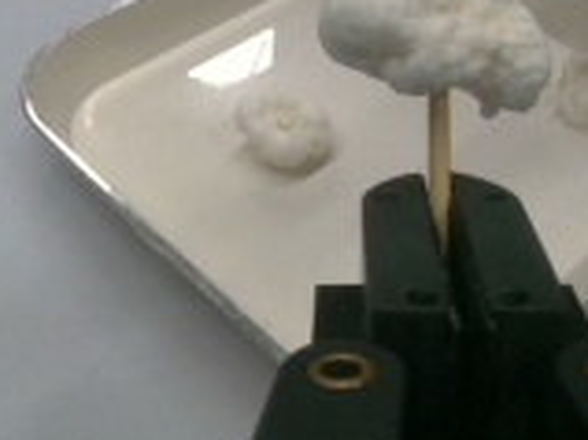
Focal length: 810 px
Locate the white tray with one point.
x=179, y=149
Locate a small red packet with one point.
I can't answer that: there isn't a small red packet in the photo.
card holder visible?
No
